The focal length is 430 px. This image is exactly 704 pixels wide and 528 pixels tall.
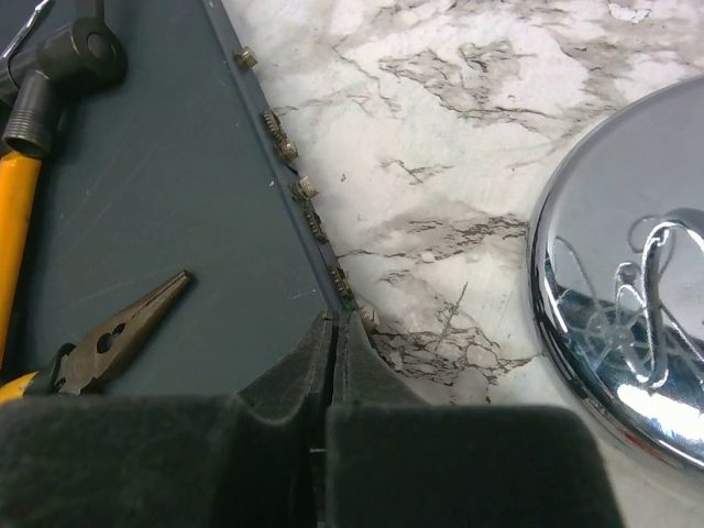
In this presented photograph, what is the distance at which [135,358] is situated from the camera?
179mm

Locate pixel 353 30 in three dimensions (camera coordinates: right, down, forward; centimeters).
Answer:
(-0.1, -12.9, 23.4)

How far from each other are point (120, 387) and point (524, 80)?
0.22m

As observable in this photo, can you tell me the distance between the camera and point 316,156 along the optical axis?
0.734ft

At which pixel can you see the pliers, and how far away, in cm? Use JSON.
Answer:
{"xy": [110, 336], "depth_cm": 17.7}

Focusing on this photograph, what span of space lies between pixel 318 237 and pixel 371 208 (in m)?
0.04

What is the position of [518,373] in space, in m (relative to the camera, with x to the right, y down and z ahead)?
(0.063, 0.041, 0.165)

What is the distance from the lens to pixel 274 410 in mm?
71

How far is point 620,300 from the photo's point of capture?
144mm

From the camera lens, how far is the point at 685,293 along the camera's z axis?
139 mm

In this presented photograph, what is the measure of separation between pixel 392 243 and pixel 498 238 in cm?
4.6

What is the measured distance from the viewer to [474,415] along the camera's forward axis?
0.03 meters

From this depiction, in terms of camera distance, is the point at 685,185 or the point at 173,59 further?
the point at 173,59

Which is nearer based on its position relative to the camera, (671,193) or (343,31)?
(671,193)

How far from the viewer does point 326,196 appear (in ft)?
0.71

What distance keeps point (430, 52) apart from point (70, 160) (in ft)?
0.63

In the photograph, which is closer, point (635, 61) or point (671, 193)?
point (671, 193)

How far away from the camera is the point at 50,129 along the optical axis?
211 mm
